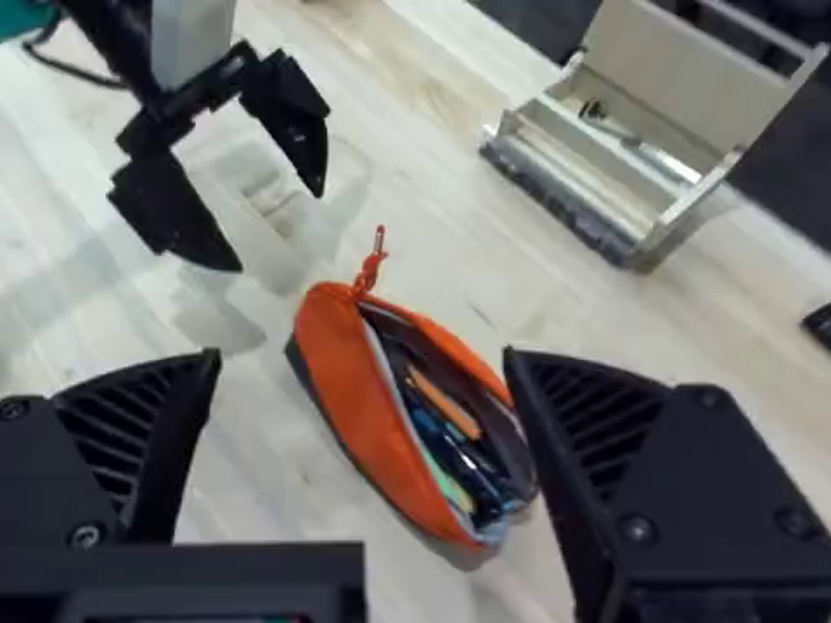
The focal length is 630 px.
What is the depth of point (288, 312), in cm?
56.5
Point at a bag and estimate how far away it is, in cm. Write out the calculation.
Location: (359, 371)
Edges: (318, 282), (508, 523)
Size in pixels = sqrt((508 - 318)^2 + (523 - 282)^2) = 307 px
Actual size: about 21.9 cm
Depth = focal length * actual size / size in pixels = 630 * 21.9 / 307 = 44.9 cm
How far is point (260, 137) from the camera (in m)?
0.674
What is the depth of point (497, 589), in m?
0.452
